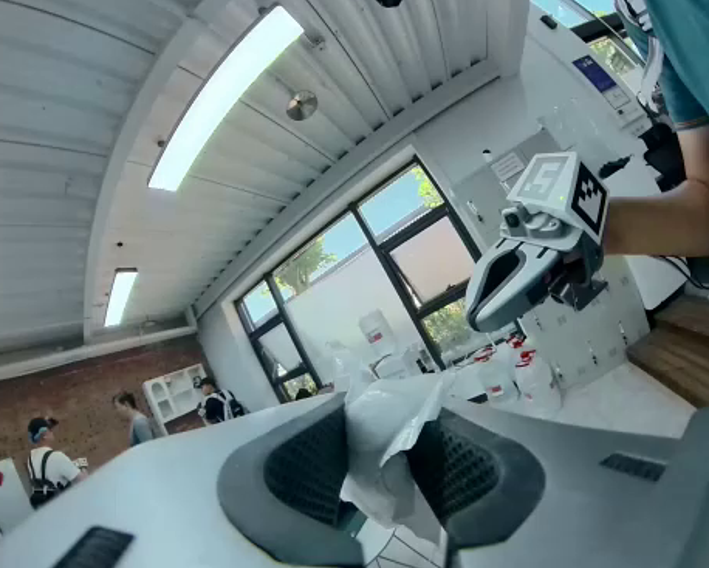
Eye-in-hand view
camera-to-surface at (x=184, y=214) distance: 2.3 m
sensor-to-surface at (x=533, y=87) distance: 1.7 m
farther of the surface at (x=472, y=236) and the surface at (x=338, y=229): the surface at (x=338, y=229)
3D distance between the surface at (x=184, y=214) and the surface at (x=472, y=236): 3.3 m
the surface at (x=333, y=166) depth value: 2.8 m
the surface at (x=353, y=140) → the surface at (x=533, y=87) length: 2.2 m
